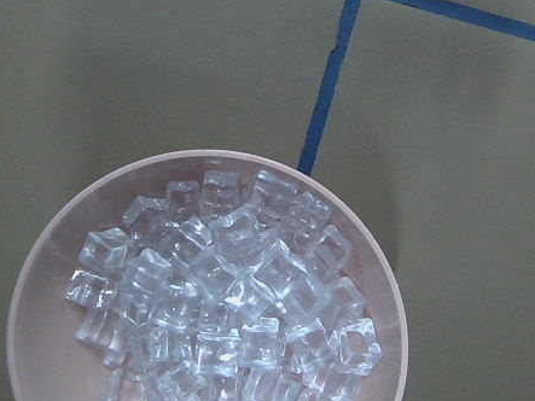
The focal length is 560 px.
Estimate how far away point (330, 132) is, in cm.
37.1
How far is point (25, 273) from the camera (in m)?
0.280
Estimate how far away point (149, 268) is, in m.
0.326
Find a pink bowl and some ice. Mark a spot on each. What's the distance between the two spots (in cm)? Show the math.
Pink bowl: at (56, 373), depth ≈ 31.3 cm
Ice: at (109, 248), depth ≈ 32.5 cm
Offset across the image ≈ 7.3 cm
Depth offset = 32.5 − 31.3 = 1.2 cm
Total distance = √(offset across the image² + depth offset²) = √(7.3² + 1.2²) = 7.4 cm
